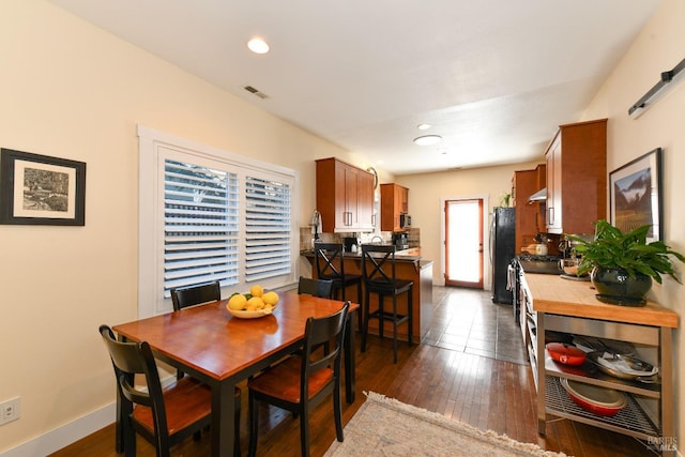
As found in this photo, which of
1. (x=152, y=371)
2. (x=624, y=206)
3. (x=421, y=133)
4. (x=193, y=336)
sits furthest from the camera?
(x=421, y=133)

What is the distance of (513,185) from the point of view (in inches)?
207

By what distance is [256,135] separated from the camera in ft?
10.4

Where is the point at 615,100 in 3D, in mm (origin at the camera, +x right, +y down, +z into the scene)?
(2312, -1086, 2371)

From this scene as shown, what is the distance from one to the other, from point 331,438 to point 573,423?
1.72 metres

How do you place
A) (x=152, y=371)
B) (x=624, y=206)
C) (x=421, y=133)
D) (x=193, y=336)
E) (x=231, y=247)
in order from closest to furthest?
(x=152, y=371)
(x=193, y=336)
(x=624, y=206)
(x=231, y=247)
(x=421, y=133)

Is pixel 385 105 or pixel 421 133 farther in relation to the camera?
pixel 421 133

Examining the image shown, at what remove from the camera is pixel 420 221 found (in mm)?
6922

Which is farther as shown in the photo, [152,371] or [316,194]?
[316,194]

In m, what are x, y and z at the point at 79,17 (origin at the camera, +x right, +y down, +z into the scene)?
(-1.72, -1.38, 1.84)

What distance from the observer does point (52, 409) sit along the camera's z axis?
1738 millimetres

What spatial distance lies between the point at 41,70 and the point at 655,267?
3.77 meters

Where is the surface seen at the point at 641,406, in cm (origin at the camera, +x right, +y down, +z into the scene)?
(203, 121, 190)

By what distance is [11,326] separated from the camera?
159cm

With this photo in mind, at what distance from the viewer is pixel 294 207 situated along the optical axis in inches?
147

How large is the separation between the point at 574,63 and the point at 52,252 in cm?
402

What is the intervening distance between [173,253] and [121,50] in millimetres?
1551

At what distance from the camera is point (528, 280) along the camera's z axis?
252cm

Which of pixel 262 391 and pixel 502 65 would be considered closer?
pixel 262 391

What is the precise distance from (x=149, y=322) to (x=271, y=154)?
2.20 m

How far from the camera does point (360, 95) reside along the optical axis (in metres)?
2.88

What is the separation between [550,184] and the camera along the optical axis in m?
3.27

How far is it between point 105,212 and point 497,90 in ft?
11.5
